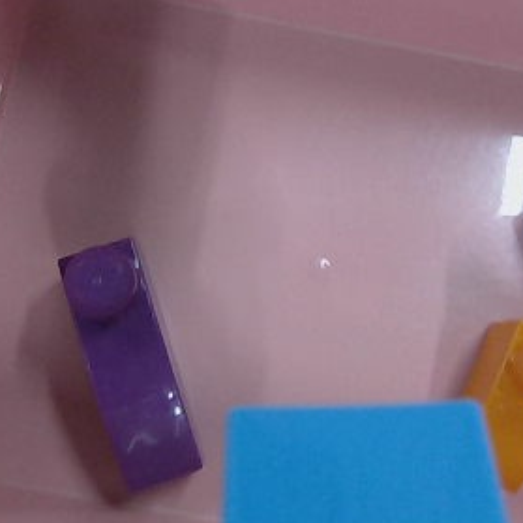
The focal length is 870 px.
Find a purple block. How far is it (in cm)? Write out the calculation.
Pixel: (141, 405)
Endpoints: (92, 247), (165, 480)
Apparent size = √((165 - 92)² + (480 - 247)²) = 244 px
True size ≈ 9.8 cm
Distance from the camera = focal length · true size / apparent size = 870 · 9.8 / 244 = 34.9 cm
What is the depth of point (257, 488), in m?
0.099
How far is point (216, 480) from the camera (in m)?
0.369
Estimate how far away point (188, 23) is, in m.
0.407
